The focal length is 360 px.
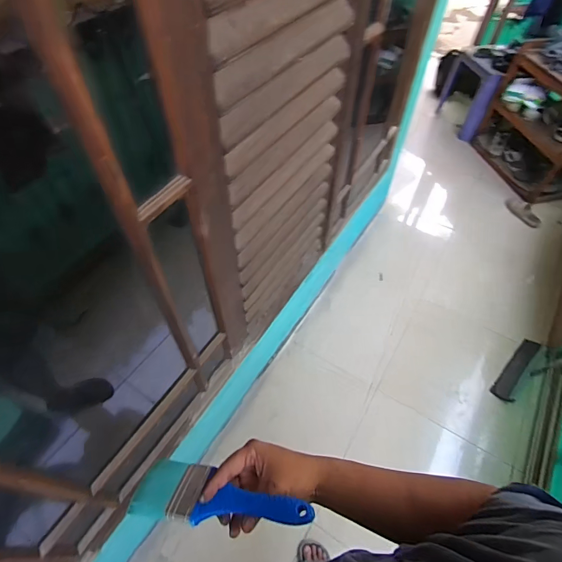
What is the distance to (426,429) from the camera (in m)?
1.472

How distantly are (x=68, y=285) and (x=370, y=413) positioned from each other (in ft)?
4.908

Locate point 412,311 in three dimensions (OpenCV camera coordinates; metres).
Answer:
(0.654, 0.152, 1.814)

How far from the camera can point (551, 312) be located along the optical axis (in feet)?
6.032

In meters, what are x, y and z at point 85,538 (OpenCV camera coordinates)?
(-0.469, 0.618, 0.874)

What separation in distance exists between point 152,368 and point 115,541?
0.625m

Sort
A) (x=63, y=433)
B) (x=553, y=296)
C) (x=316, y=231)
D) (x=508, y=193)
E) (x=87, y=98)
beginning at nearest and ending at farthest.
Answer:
(x=87, y=98) < (x=316, y=231) < (x=63, y=433) < (x=553, y=296) < (x=508, y=193)

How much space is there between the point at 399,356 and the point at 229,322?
37.87 inches

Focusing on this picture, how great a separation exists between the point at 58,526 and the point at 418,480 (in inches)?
29.57

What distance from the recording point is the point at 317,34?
0.735 m

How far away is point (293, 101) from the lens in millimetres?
812

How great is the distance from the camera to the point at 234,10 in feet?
1.793

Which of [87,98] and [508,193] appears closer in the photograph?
[87,98]

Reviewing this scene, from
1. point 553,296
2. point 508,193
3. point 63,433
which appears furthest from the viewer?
point 508,193

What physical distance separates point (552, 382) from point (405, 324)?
617 mm

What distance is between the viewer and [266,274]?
111.3 cm

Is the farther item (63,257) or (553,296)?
(553,296)

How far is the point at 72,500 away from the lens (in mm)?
761

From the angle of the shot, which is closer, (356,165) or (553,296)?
(356,165)

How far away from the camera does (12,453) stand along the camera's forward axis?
1250 millimetres

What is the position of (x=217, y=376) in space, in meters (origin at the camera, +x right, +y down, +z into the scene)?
(-0.200, 0.303, 1.149)

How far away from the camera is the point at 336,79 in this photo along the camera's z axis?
91.3 centimetres

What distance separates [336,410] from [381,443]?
0.222 metres
